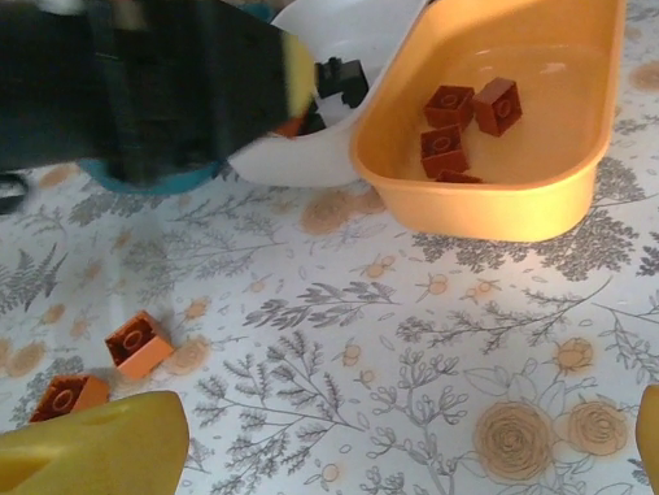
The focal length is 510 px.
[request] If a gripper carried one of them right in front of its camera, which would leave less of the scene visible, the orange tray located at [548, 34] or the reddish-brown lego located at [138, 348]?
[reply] the orange tray
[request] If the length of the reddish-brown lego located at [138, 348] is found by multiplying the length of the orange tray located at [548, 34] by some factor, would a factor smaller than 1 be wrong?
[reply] no
